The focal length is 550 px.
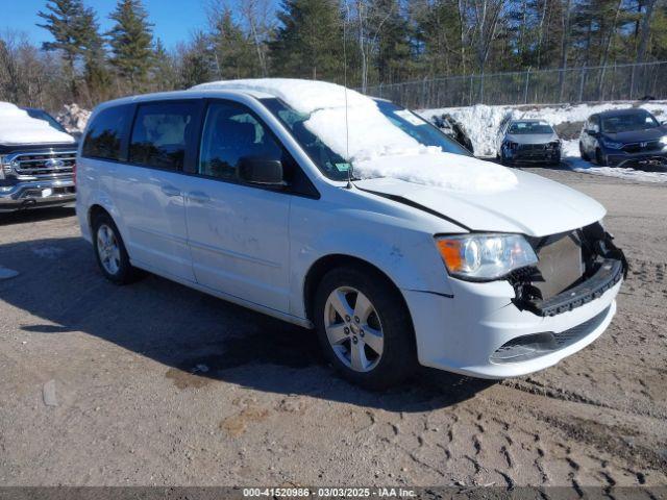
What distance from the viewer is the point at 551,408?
3.19 m

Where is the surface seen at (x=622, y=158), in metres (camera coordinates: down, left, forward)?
(-2.33, -7.40, 14.12)

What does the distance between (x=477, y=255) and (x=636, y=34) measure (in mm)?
51937

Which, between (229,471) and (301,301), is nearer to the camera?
(229,471)

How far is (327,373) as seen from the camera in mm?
3744

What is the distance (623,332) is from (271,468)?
2.87 m

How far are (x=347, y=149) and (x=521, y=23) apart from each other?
5039 cm

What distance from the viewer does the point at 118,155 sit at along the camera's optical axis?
5.38m

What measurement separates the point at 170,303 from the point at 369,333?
2.58m

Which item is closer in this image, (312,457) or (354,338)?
(312,457)

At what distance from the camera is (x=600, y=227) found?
369 centimetres

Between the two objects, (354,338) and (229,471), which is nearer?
(229,471)

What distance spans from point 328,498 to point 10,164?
8742mm

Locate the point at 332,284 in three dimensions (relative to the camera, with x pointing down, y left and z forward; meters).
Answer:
(0.22, 0.00, 3.42)

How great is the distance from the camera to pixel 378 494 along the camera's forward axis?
2576 mm

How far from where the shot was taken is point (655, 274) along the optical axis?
5.43 metres

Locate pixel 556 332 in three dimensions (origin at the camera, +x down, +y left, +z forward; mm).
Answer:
(466, -1253, 3109)

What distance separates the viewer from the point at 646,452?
110 inches

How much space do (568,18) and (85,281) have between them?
149ft

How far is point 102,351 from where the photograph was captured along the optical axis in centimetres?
422

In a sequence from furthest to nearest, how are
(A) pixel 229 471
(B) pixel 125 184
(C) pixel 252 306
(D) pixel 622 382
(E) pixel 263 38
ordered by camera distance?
(E) pixel 263 38 → (B) pixel 125 184 → (C) pixel 252 306 → (D) pixel 622 382 → (A) pixel 229 471

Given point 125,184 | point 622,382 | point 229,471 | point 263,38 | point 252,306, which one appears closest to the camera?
point 229,471

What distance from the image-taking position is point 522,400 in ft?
10.8
